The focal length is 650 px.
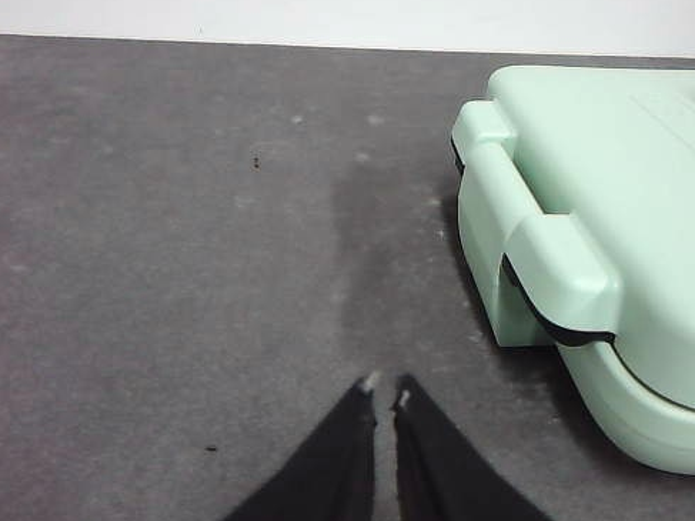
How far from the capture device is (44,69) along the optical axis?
589mm

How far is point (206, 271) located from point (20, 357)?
0.094m

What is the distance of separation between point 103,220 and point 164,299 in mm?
87

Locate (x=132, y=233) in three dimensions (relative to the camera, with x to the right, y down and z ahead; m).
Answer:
(-0.122, -0.016, 0.376)

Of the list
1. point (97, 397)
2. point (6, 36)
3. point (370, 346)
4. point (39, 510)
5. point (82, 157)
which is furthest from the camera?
point (6, 36)

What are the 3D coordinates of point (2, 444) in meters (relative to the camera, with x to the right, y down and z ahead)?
(-0.129, 0.069, 0.255)

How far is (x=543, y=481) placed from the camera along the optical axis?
246mm

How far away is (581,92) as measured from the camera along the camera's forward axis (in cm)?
34.6

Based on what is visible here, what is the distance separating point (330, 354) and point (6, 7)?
21.86 inches

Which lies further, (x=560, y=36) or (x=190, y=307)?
(x=560, y=36)

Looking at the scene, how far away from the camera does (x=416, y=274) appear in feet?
1.159

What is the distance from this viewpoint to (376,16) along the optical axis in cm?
67.4

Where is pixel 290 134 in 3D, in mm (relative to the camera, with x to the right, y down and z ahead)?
(-44, -96, 497)

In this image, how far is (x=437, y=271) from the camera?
1.165ft

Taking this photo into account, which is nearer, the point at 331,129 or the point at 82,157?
the point at 82,157

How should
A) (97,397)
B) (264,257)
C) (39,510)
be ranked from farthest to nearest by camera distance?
(264,257) → (97,397) → (39,510)

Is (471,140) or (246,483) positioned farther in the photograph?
(471,140)

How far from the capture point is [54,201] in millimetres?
399

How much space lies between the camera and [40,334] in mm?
305

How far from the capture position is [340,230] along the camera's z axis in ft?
1.268

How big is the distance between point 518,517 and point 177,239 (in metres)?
0.322

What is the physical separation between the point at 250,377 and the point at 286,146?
0.236 metres

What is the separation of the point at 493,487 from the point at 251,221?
1.056 feet
